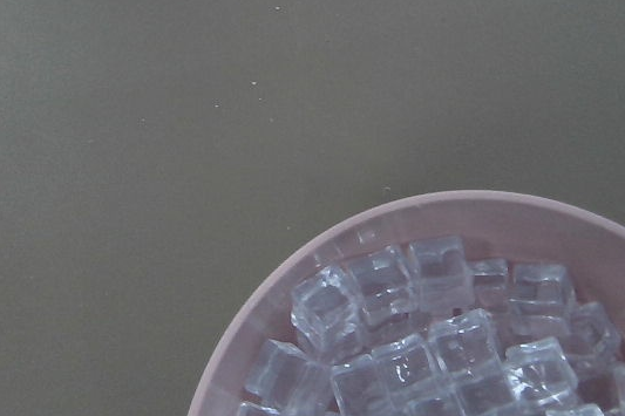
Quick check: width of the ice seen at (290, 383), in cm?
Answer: about 2.2 cm
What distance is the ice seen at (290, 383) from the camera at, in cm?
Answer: about 21.0 cm
